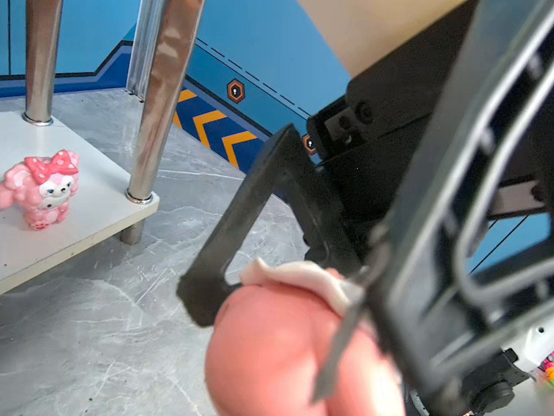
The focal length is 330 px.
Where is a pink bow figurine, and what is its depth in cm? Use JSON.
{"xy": [41, 187], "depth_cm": 27.5}
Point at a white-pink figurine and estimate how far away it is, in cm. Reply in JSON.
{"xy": [295, 377], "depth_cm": 6.6}
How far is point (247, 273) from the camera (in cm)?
8.3
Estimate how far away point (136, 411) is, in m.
0.30
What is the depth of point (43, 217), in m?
0.30
